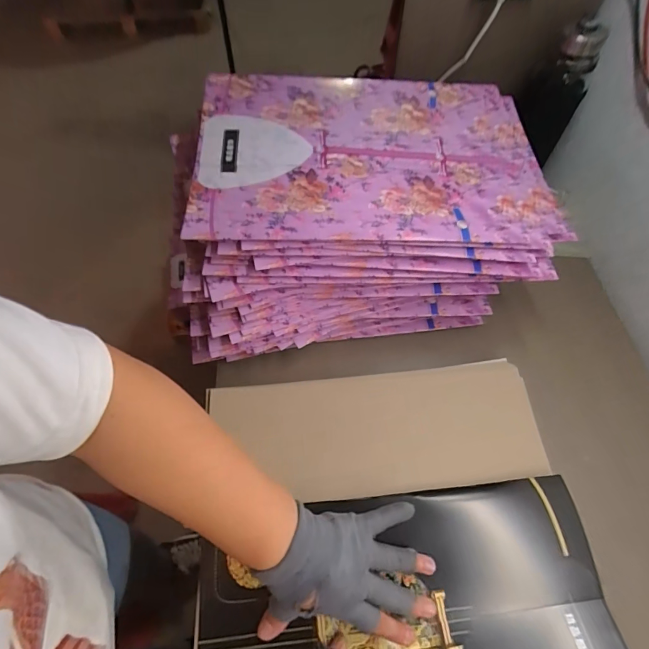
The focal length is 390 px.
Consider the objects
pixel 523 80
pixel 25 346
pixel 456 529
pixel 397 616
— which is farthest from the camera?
pixel 523 80

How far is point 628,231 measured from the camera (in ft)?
1.952

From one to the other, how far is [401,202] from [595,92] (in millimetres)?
410

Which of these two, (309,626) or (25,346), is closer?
(25,346)

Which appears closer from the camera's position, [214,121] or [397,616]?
[397,616]

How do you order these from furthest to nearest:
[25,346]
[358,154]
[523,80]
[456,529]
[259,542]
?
[523,80]
[358,154]
[456,529]
[259,542]
[25,346]

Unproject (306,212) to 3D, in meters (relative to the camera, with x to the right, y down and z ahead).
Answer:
(-0.021, -0.130, 0.448)

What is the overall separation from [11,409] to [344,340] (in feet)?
1.308

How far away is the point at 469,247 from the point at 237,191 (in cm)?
28.1

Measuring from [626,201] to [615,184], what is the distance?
36mm

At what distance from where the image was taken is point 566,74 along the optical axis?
58.3 cm

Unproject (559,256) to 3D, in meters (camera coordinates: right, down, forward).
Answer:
(0.409, -0.119, 0.672)

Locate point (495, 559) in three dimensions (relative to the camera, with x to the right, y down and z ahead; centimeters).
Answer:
(17.5, 24.1, 39.6)

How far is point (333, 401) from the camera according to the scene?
1.563 feet

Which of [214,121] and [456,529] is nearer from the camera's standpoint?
[456,529]

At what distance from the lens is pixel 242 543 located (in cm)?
29.5

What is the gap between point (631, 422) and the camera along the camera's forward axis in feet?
1.802

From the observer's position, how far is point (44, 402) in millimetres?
231

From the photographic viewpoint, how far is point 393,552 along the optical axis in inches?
14.67

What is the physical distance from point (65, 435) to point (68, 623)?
0.179 metres

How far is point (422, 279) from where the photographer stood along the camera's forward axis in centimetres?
46.5

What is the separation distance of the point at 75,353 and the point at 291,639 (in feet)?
1.073

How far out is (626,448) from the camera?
551 millimetres
